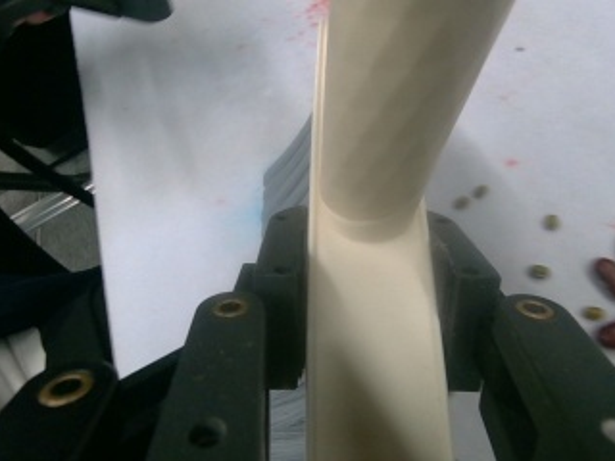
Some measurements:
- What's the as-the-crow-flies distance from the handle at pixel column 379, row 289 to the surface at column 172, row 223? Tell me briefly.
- 14.4 cm
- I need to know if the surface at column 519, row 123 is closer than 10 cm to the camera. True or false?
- False.
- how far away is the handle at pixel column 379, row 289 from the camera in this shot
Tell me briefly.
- Roughly 8.5 cm from the viewpoint.
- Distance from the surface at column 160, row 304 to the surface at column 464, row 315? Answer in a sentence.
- I get 14.3 cm.
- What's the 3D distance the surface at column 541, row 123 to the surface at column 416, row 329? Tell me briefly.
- 12.8 cm
